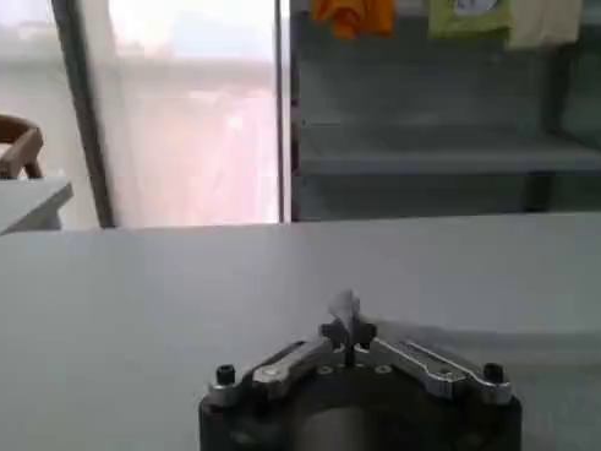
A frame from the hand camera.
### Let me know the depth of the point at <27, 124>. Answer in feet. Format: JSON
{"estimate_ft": 4.3}

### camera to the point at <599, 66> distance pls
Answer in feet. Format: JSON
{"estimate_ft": 3.8}

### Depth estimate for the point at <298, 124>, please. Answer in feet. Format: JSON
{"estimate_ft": 2.9}

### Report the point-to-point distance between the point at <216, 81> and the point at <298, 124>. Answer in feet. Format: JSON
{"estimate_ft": 2.4}

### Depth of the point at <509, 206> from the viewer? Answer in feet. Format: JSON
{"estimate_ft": 4.8}

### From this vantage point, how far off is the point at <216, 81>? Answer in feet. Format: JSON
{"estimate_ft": 4.8}

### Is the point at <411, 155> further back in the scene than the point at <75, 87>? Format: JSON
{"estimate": false}

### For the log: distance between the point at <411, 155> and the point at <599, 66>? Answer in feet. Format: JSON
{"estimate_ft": 2.2}

